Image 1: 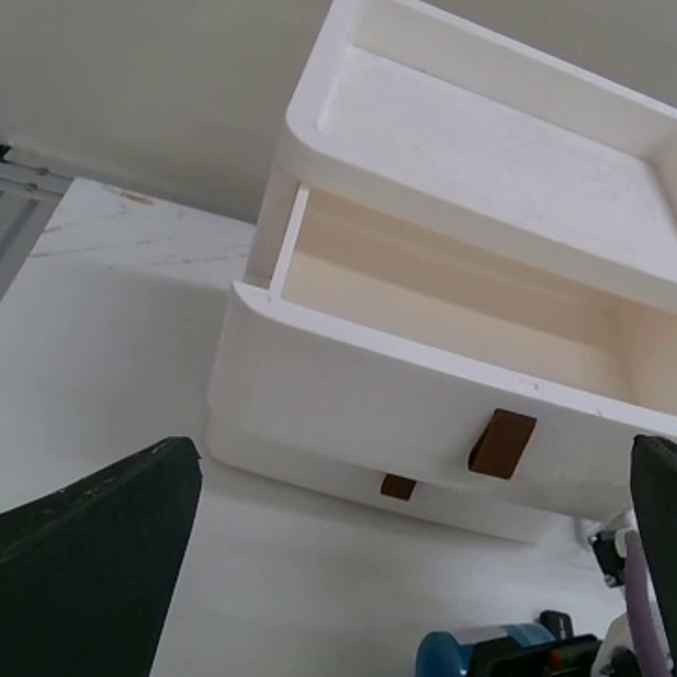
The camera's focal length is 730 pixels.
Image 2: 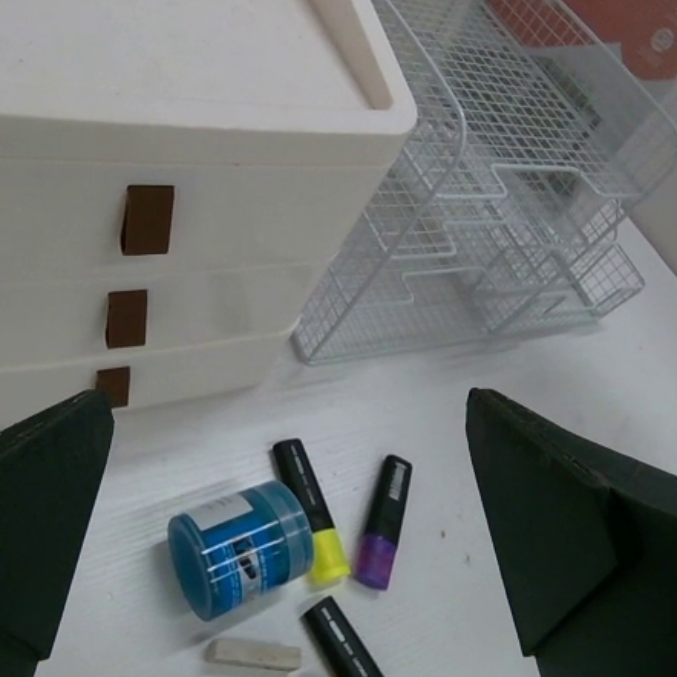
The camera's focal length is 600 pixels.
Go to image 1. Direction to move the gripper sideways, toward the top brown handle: right.
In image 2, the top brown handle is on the left.
